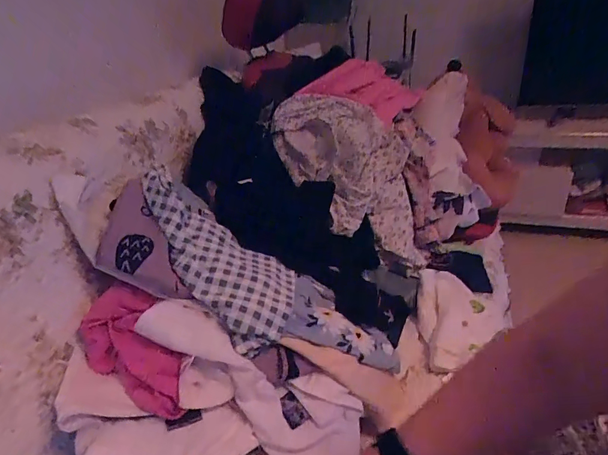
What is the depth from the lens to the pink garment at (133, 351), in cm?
50.4
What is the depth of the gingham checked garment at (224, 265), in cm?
59.3
